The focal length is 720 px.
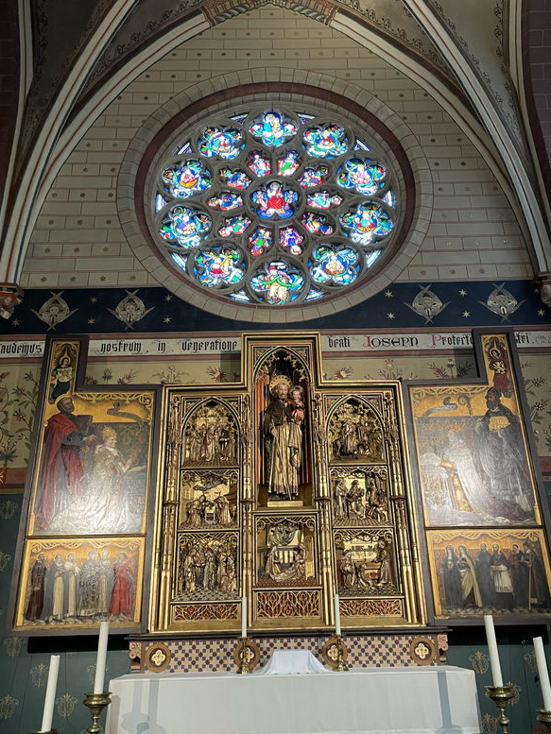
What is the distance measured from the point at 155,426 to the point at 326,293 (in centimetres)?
288

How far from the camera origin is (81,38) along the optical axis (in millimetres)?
8924

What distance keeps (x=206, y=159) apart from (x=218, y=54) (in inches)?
64.8

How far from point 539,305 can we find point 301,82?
4.51m

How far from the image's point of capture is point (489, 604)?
21.5ft

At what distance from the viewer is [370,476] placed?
7.04m

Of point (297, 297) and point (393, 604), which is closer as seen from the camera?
point (393, 604)

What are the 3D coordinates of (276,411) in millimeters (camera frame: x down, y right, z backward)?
(449, 10, -7310)

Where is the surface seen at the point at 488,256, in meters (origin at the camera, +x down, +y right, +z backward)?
(-1.31, 2.52, -8.56)

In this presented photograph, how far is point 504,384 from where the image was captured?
7.42 m

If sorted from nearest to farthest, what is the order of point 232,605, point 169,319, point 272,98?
point 232,605, point 169,319, point 272,98

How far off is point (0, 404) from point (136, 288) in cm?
198

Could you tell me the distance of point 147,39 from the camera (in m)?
9.71

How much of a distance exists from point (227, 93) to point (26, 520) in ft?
20.7

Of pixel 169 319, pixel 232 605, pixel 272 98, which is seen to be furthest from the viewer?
pixel 272 98

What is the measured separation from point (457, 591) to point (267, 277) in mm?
4379

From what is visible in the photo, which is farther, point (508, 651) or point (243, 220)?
point (243, 220)

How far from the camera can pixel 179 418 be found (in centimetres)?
715

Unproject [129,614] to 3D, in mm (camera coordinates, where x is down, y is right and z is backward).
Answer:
(2219, -1312, -6489)

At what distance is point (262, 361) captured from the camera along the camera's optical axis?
7.45m

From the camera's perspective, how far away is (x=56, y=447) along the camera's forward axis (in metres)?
7.09

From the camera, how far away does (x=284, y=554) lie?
264 inches
